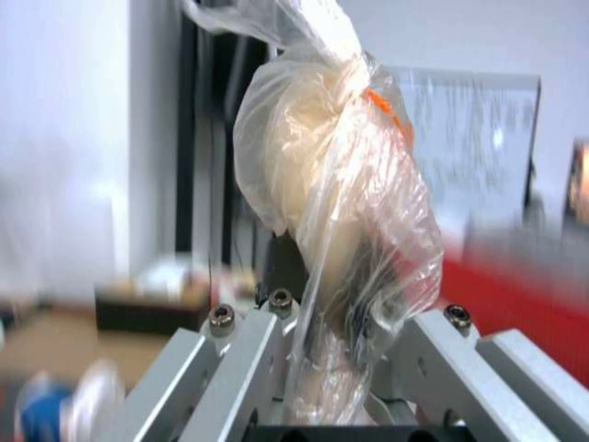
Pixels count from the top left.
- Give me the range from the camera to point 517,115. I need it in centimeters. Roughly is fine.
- 236cm
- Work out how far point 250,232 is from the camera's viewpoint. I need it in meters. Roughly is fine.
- 1.80m
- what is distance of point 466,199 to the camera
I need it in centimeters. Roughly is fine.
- 246cm
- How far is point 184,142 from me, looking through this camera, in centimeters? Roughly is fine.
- 83cm
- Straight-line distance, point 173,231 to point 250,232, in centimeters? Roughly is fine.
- 90cm
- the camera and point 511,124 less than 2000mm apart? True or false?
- false
